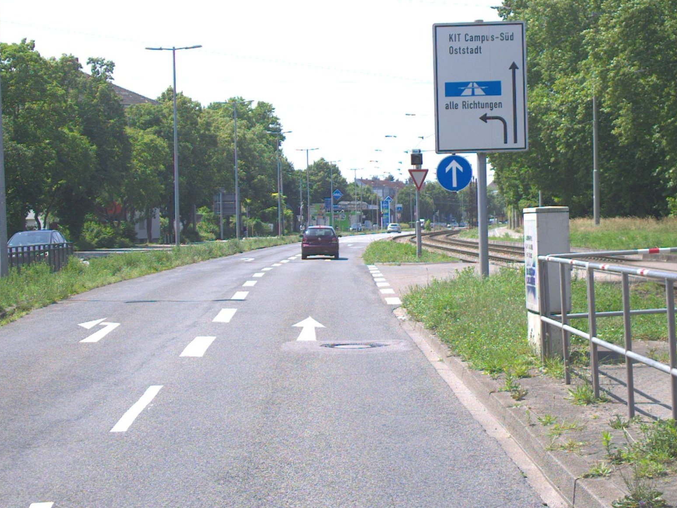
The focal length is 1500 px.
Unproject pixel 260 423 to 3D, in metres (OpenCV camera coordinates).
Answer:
(-0.58, 1.26, 11.21)

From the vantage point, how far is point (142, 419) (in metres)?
11.5

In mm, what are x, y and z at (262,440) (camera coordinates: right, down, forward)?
(-533, 1287, 10413)

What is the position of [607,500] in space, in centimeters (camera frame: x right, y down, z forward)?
(138, 125, 767)

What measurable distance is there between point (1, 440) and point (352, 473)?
110 inches

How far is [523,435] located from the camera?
10.6m

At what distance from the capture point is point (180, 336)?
19657 millimetres

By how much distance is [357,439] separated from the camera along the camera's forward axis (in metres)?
10.7

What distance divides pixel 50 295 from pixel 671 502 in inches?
856

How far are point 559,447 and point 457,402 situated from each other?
3.39 meters

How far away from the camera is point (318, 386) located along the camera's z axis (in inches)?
546

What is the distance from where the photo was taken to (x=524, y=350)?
46.9ft

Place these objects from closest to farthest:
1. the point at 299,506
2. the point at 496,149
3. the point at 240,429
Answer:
the point at 299,506, the point at 240,429, the point at 496,149

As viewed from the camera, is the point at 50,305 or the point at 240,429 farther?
the point at 50,305

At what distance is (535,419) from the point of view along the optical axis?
10586 millimetres

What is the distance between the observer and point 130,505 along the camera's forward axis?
8.00m

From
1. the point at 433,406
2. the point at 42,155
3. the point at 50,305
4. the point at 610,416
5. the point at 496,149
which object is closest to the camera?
the point at 610,416

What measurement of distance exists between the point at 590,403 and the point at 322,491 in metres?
3.17

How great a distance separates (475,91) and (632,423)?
49.6ft

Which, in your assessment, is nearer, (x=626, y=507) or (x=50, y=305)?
(x=626, y=507)

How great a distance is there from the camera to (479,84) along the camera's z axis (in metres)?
24.4

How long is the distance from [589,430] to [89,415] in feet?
13.8

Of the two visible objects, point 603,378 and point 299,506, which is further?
point 603,378
